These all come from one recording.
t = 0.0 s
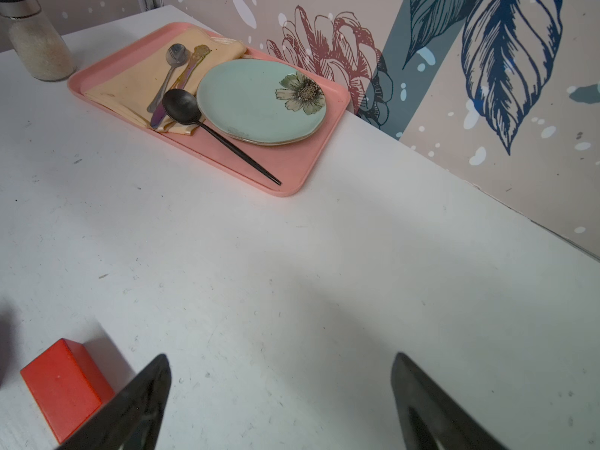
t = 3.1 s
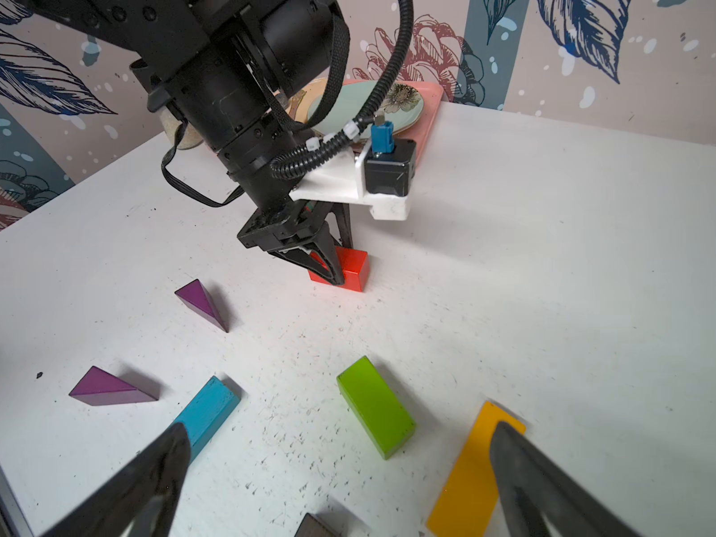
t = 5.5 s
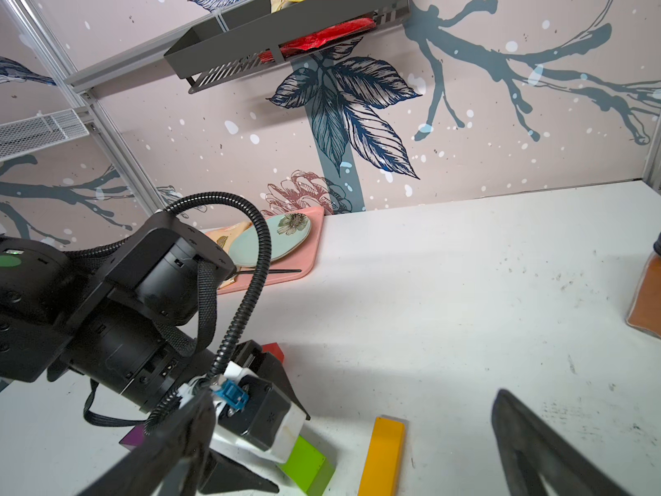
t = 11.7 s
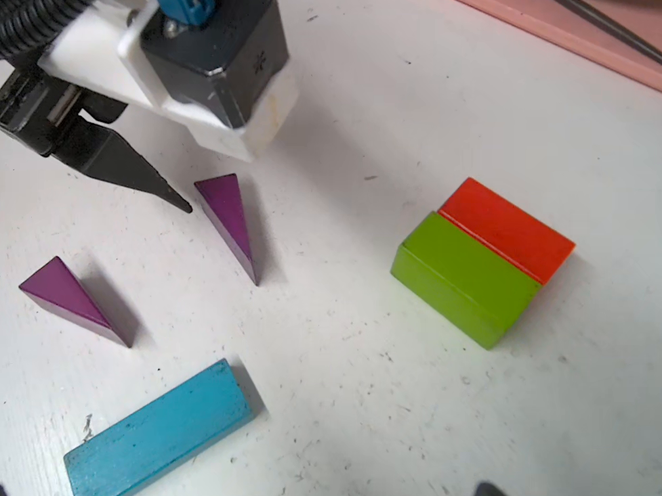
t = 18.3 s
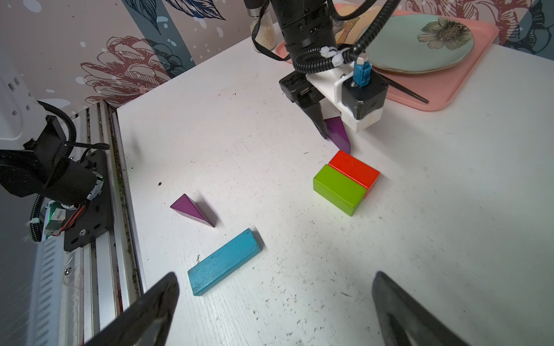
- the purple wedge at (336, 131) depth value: 29.3 cm.
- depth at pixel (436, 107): 30.3 cm.
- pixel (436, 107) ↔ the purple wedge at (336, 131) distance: 16.3 cm.
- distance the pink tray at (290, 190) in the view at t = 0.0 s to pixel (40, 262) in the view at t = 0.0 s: 26.9 cm.
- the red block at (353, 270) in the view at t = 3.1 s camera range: 29.3 cm.
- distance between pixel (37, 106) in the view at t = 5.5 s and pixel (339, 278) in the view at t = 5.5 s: 80.0 cm.
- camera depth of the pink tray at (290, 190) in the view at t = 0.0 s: 32.0 cm.
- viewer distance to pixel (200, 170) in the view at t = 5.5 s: 79.4 cm.
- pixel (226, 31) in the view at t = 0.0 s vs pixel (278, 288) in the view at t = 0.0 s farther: Pixel (226, 31) in the view at t = 0.0 s.
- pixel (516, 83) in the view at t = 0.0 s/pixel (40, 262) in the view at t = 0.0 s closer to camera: Pixel (40, 262) in the view at t = 0.0 s.
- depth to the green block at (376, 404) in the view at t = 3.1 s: 22.6 cm.
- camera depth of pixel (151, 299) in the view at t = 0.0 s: 23.3 cm.
